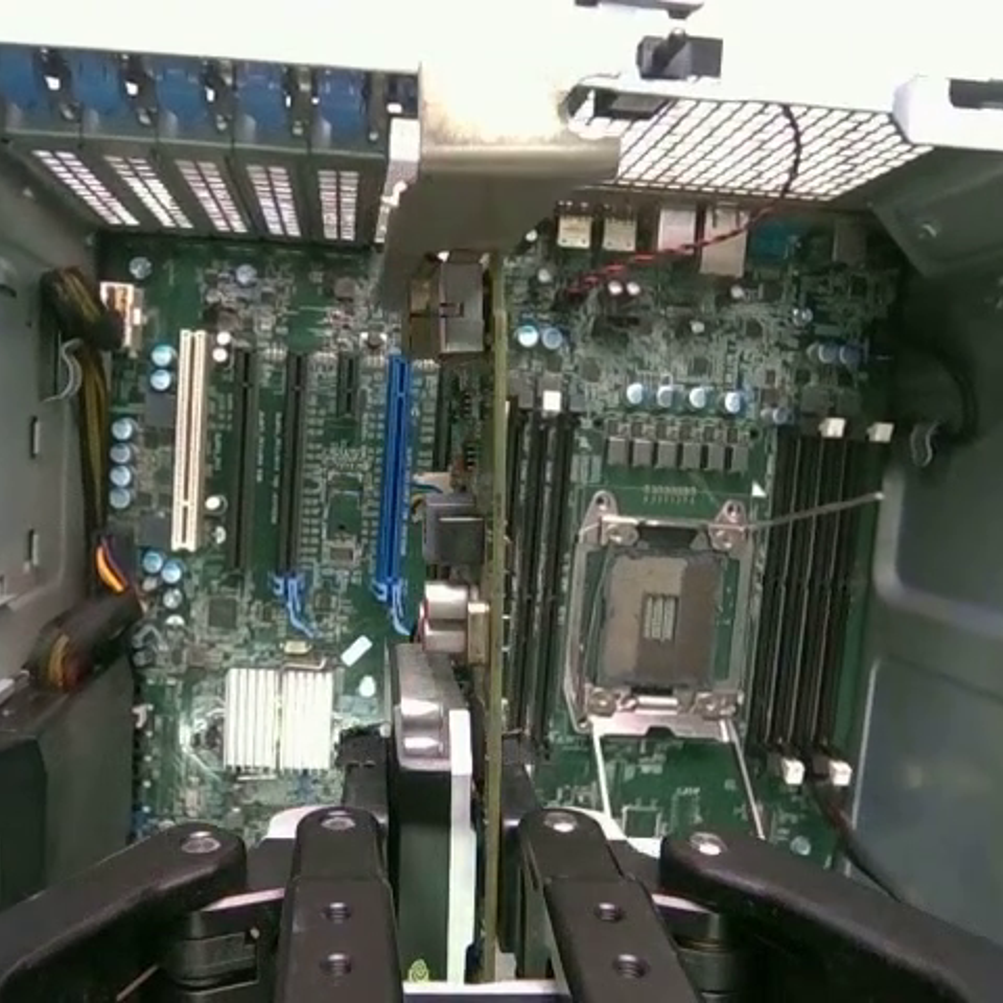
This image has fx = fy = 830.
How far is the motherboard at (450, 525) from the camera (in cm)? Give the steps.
Physical size ≈ 31.5 cm
Opposite edges: (113, 512), (869, 543)
Size in the image = √((869 − 113)² + (543 − 512)²) = 757 px
Depth = focal length × physical size / size in the image = 830 × 31.5 / 757 = 34.5 cm
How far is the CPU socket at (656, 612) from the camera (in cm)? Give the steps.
Physical size ≈ 8.9 cm
Opposite edges: (648, 733), (664, 518)
Size in the image = √((664 − 648)² + (733 − 518)²) = 216 px
Depth = focal length × physical size / size in the image = 830 × 8.9 / 216 = 34.2 cm
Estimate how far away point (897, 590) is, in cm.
33.8
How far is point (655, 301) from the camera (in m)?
0.334
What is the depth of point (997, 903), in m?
0.275
